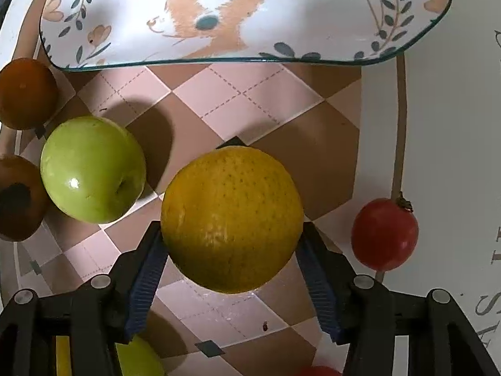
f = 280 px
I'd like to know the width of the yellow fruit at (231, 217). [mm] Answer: 51
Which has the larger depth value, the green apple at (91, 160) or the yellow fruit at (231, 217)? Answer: green apple
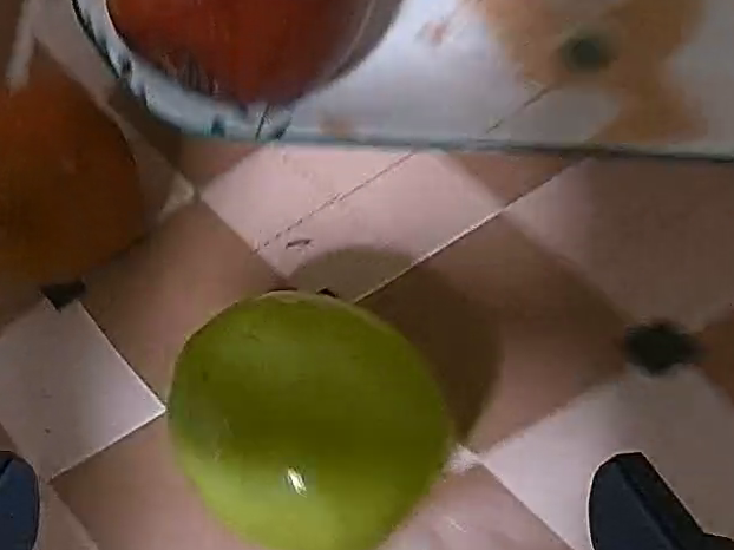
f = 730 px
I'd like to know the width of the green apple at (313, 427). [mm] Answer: 55
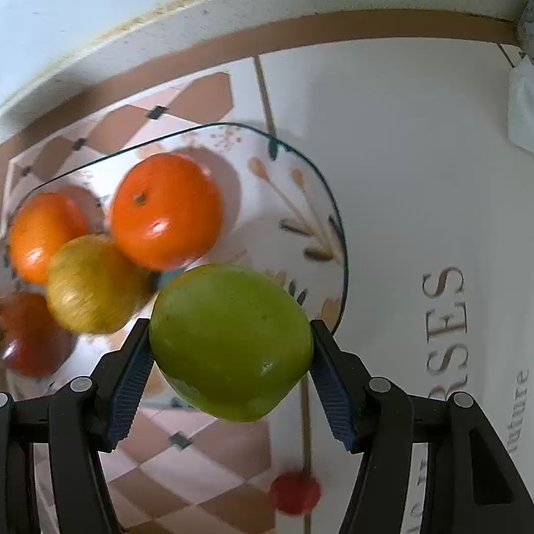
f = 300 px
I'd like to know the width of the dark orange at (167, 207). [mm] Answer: 58
